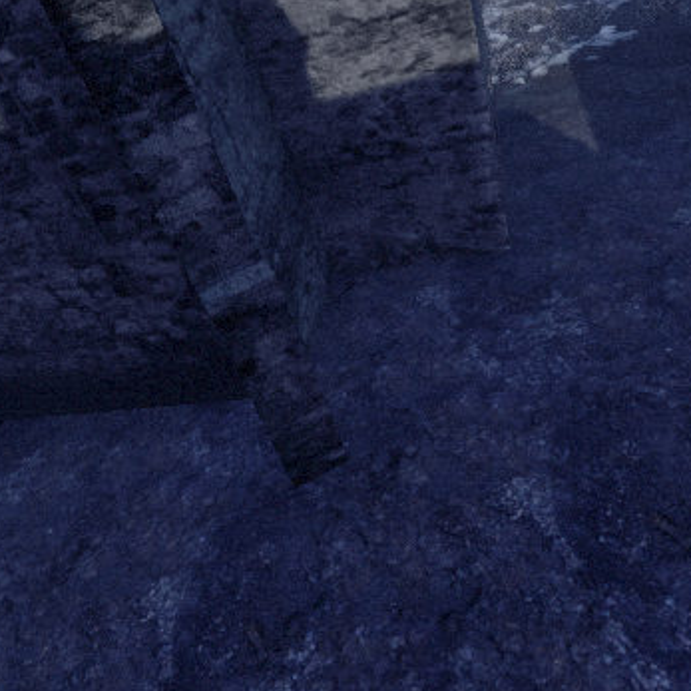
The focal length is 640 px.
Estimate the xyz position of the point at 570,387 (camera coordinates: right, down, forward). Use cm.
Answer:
(221, 39, 640)

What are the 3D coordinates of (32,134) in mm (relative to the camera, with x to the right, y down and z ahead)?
(-2943, -1997, 5777)

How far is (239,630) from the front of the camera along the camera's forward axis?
5.35m

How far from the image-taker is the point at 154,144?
4.36m

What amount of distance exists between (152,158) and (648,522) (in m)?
4.64

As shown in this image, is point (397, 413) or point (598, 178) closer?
point (397, 413)

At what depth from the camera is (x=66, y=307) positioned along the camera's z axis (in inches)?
282

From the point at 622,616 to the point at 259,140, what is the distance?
18.9 feet

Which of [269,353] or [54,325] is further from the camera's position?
[54,325]

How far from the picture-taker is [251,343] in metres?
5.29

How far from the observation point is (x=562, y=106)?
11.8 meters

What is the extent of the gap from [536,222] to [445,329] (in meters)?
2.49

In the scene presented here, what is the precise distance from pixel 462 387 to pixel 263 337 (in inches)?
97.8

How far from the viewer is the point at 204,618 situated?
5.52m

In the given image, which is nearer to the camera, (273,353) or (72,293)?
(273,353)

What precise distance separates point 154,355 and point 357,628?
3914mm

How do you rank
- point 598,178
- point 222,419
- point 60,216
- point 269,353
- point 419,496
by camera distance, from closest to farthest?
point 269,353, point 419,496, point 60,216, point 222,419, point 598,178

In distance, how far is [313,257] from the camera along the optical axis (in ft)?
27.8

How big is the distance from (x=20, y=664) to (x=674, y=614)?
5.32 meters

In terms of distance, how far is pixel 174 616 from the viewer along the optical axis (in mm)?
5619

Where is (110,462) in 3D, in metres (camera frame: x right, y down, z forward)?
(-2.76, 1.35, 7.44)

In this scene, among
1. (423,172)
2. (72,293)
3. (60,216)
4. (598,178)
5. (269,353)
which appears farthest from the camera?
(598,178)

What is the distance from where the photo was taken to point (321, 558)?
18.6 ft
